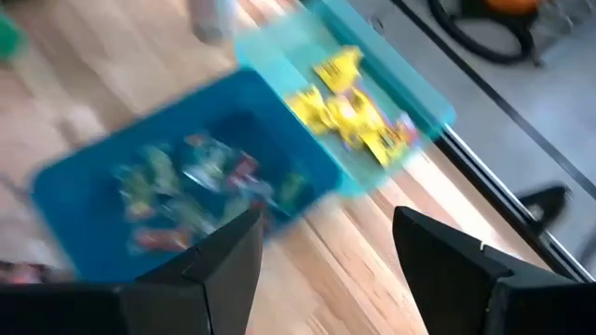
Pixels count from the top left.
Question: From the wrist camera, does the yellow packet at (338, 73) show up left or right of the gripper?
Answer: right

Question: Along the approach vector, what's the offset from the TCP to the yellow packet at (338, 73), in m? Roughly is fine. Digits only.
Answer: 0.37

